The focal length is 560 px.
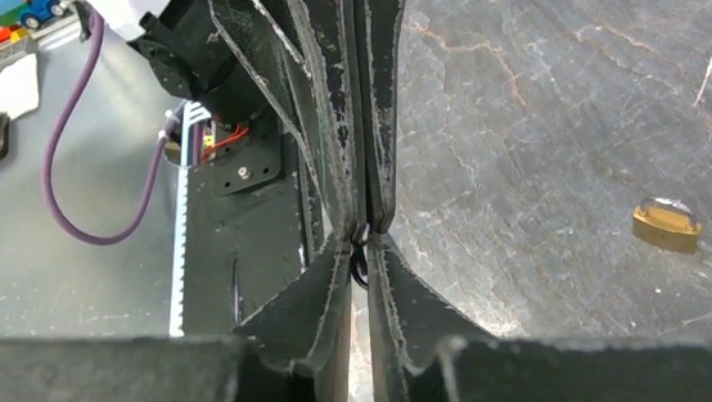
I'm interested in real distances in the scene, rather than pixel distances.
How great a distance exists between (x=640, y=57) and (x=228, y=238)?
0.366 metres

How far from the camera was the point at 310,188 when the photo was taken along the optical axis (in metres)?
0.486

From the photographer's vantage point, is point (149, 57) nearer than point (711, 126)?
No

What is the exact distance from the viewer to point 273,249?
1.530 ft

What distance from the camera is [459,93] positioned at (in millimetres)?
467

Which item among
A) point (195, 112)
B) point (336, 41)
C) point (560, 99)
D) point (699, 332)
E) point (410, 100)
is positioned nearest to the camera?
point (336, 41)

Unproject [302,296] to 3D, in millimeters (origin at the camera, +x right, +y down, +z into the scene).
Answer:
(-9, 16, 97)

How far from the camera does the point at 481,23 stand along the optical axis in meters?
0.491

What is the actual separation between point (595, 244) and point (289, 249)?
9.20 inches

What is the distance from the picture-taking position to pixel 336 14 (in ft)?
0.352

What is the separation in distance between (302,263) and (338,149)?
0.342 meters

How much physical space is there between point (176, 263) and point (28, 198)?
0.258m

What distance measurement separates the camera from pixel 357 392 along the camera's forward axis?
9.9cm

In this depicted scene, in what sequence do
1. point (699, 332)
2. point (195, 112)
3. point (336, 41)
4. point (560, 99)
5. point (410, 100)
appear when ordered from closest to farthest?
1. point (336, 41)
2. point (699, 332)
3. point (560, 99)
4. point (410, 100)
5. point (195, 112)

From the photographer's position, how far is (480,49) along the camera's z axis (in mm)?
479

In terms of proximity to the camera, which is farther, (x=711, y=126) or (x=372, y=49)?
(x=711, y=126)

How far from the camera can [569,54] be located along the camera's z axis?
0.440 m

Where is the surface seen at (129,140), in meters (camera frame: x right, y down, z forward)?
(-0.249, -0.067, 0.611)

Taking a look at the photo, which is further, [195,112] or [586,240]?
[195,112]

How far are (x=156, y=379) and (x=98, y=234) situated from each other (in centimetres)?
58.2

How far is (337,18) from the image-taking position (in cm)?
10.8

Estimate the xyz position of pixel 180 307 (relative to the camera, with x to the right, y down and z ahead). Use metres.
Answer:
(-0.148, 0.090, 0.478)

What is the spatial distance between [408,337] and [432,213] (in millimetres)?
352
